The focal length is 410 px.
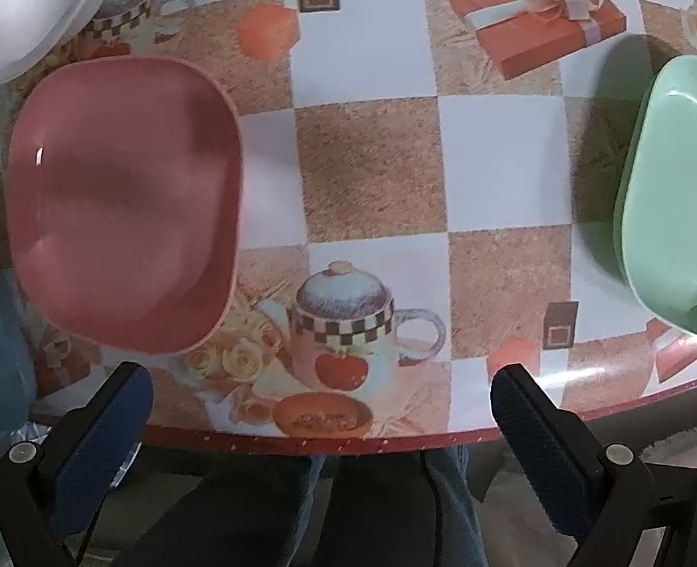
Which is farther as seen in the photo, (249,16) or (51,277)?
(51,277)

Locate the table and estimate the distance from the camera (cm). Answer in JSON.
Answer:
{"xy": [364, 166], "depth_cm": 22.1}

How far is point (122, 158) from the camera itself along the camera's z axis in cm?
22.1

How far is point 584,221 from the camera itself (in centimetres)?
22.3

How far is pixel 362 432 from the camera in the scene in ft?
0.89

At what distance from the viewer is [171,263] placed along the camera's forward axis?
0.24m

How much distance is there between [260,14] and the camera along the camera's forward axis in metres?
0.20

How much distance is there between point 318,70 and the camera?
206 millimetres

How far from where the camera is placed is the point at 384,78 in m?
0.21

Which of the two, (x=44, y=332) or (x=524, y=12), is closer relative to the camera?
(x=524, y=12)

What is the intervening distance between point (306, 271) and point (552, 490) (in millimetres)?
186

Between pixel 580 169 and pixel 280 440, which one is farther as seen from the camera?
pixel 280 440

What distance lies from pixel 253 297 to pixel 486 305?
0.14 m

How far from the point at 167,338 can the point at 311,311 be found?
0.09m

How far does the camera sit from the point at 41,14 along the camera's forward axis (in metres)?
0.19

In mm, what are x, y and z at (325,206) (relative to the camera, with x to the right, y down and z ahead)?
(-13, -43, 228)

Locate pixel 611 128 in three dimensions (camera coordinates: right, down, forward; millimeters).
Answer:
(167, -91, 205)

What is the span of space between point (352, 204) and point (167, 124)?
0.12 metres
